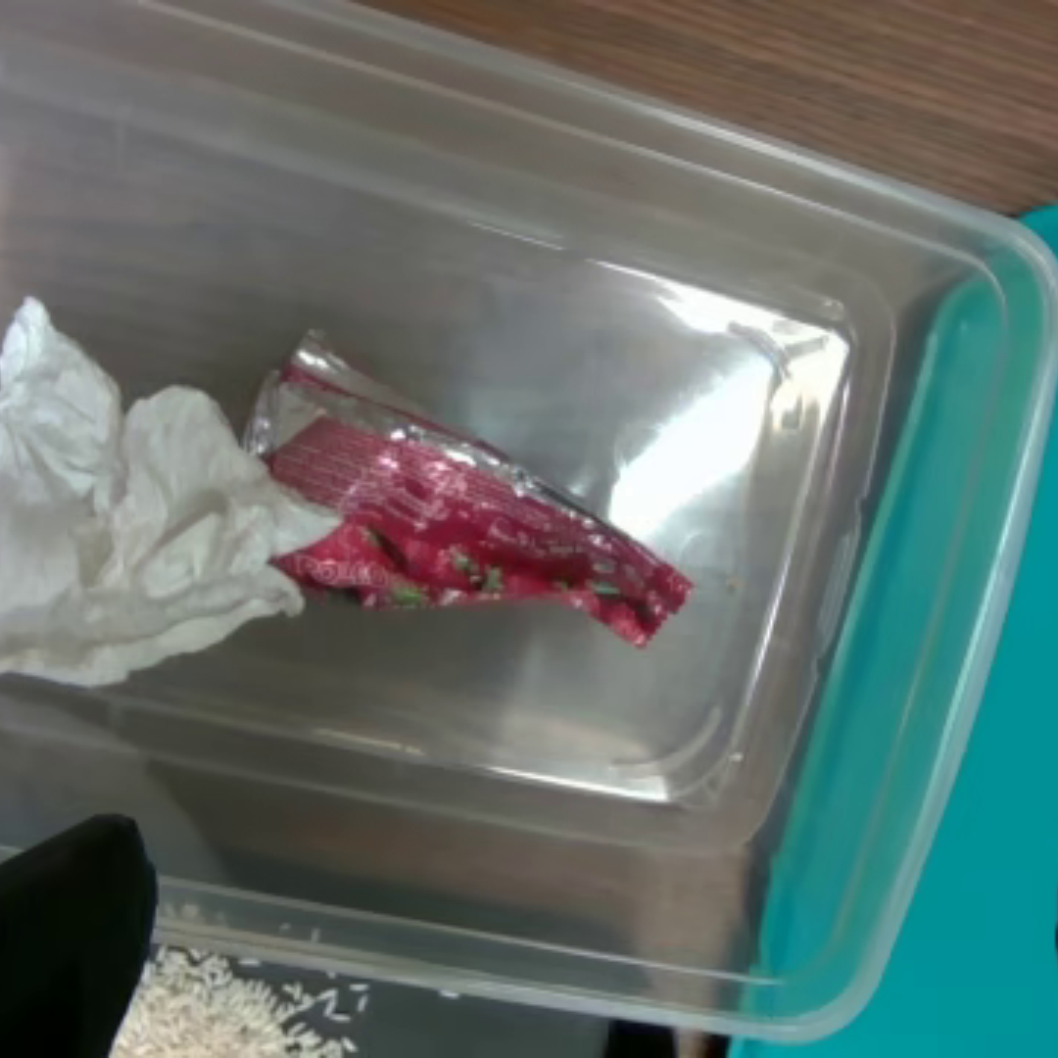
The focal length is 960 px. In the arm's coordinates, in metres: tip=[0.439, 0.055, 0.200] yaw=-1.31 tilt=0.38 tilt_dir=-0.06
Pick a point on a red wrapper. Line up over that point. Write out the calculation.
Red wrapper: at (462, 533)
Spot straight below the gripper: (529, 596)
Gap right in the image ≈ -0.018 m
Gap up in the image ≈ 0.018 m
Image right, in the arm's axes = (cos(yaw), sin(yaw)) = (cos(-1.31), sin(-1.31)) = (0.258, -0.966)
Image up, in the arm's axes = (-sin(yaw), cos(yaw)) = (0.966, 0.258)
Move = gap right × image right + gap up × image up = -0.018 × (0.258, -0.966) + 0.018 × (0.966, 0.258) = (0.013, 0.022) m
New position = tip + move = (0.439, 0.055) + (0.013, 0.022) = (0.452, 0.077) m
Length of the move = √(0.013² + 0.022²) = 0.026 m
Lined up before the move (within 0.02 m)? 0.026 ≥ 0.02, so no
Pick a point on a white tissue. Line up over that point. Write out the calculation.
White tissue: at (148, 518)
Spot straight below the gripper: (529, 596)
Gap right in the image ≈ -0.096 m
Gap up in the image ≈ 0.023 m
Image right, in the arm's axes = (cos(yaw), sin(yaw)) = (cos(-1.31), sin(-1.31)) = (0.258, -0.966)
Image up, in the arm's axes = (-sin(yaw), cos(yaw)) = (0.966, 0.258)
Move = gap right × image right + gap up × image up = -0.096 × (0.258, -0.966) + 0.023 × (0.966, 0.258) = (-0.003, 0.099) m
New position = tip + move = (0.439, 0.055) + (-0.003, 0.099) = (0.436, 0.154) m
Length of the move = √((-0.003)² + 0.099²) = 0.099 m
Lined up before the move (within 0.02 m)? 0.099 ≥ 0.02, so no
